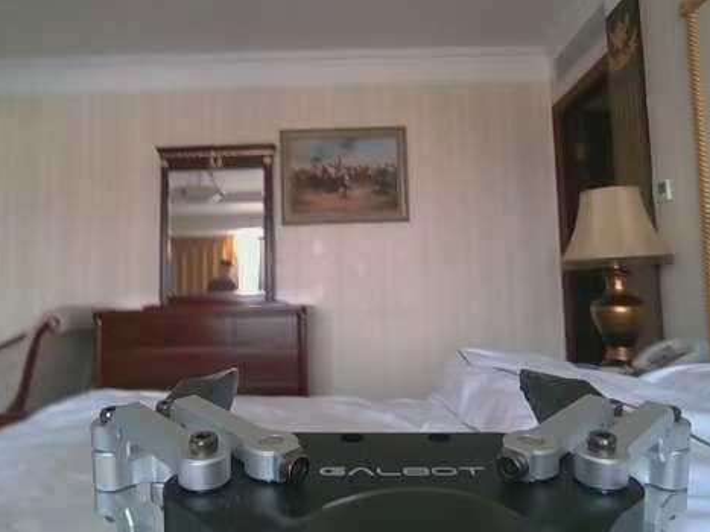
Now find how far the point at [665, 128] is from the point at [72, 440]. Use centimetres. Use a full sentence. Measured point to point, the point at [72, 440] and the point at [665, 128] are 240.2 centimetres apart.
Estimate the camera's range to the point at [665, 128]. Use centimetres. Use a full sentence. From the viewpoint of this photo, the point at [665, 128] is 242.8 centimetres away.
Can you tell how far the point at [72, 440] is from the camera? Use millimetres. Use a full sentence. The camera is separated from the point at [72, 440] by 1163 millimetres.
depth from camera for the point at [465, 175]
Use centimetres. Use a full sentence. From the viewpoint of this photo, the point at [465, 175] is 372.9 centimetres away.
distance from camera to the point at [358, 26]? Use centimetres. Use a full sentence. The depth of the point at [358, 26] is 341.2 centimetres.
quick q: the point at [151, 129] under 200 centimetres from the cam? no
